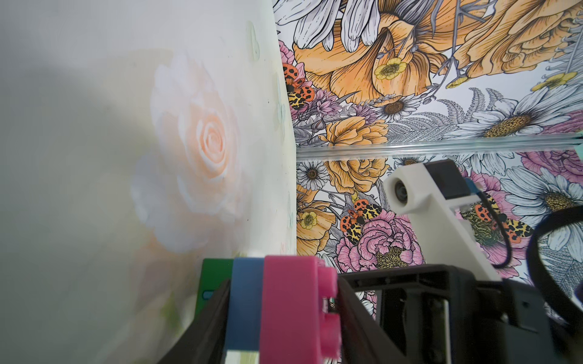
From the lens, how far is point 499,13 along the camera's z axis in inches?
13.84

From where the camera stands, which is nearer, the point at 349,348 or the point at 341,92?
the point at 349,348

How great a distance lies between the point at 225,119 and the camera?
130 mm

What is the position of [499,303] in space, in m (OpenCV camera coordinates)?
(0.111, 0.062, 0.106)

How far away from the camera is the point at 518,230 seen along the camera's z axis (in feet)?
2.047

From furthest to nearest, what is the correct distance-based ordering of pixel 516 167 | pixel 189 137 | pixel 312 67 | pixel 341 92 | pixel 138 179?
pixel 516 167, pixel 341 92, pixel 312 67, pixel 189 137, pixel 138 179

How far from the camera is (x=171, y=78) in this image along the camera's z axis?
8.0cm

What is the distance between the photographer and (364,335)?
0.068 metres

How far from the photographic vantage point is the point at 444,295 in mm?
111

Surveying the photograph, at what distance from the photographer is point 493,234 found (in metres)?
0.623

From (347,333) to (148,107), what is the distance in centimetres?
10.4

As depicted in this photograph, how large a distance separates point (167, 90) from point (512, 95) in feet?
2.581

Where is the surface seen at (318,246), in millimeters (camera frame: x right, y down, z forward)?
(111, 222, 688)

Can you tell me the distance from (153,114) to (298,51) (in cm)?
42.7

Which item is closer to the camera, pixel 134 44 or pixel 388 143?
pixel 134 44

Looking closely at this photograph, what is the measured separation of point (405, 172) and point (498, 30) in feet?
1.437

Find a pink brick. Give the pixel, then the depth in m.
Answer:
[293, 308], 0.072 m

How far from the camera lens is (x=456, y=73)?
1.538 feet
